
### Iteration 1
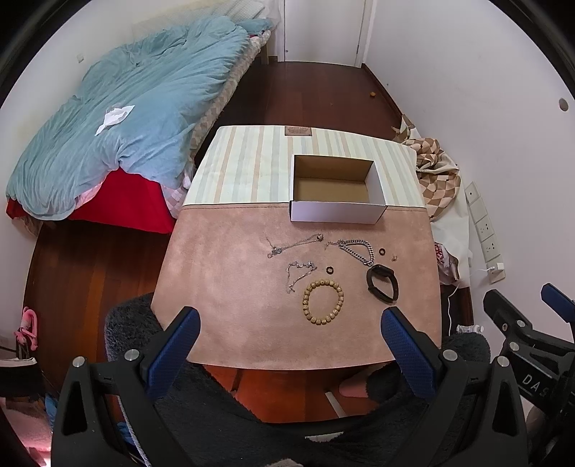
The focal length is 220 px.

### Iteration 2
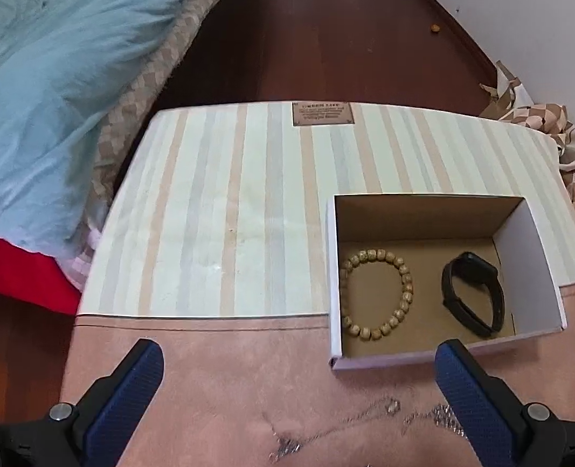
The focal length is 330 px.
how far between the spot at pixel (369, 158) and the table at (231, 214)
My estimate is 16.3 centimeters.
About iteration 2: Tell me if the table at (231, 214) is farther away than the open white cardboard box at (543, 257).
Yes
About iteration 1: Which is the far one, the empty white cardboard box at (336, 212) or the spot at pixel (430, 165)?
The farther one is the spot at pixel (430, 165).
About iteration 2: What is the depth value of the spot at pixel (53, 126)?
I'd say 30.0 centimeters.
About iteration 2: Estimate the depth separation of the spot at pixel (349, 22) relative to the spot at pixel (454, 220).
The spot at pixel (349, 22) is farther by 117.1 centimeters.
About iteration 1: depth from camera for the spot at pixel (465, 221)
I'd estimate 73.9 centimeters.
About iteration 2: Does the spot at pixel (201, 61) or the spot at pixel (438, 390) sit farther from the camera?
The spot at pixel (201, 61) is the more distant one.
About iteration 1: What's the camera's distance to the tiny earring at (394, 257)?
That's 40.4 centimeters.
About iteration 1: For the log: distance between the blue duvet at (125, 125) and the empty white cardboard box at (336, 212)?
About 55.1 centimeters apart.
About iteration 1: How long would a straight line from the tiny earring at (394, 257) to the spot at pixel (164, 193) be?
Around 61.3 centimeters.
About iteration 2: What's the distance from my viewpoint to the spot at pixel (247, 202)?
That's 33.7 centimeters.
